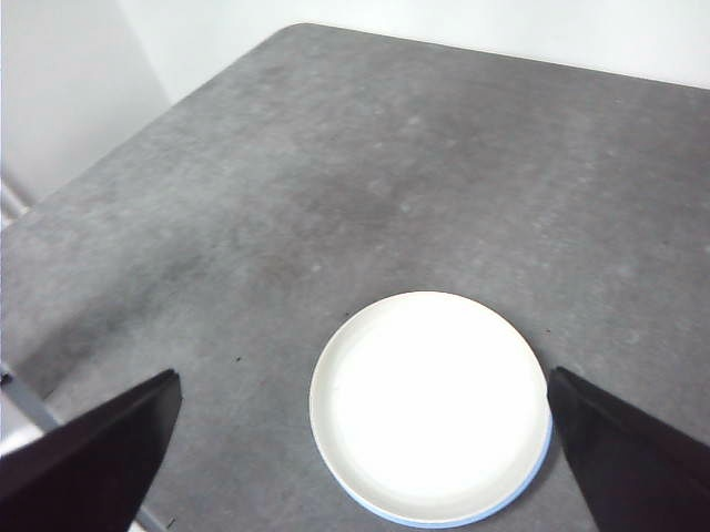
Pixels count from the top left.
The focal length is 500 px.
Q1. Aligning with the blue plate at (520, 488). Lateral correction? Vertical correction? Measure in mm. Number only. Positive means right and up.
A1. 119, -225

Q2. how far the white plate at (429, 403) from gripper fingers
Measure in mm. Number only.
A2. 345

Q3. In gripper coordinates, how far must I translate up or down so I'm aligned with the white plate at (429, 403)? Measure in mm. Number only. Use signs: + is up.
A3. -207

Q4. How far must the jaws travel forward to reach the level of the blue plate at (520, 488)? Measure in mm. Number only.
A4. 190

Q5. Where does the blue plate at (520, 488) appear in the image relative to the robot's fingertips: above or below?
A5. below

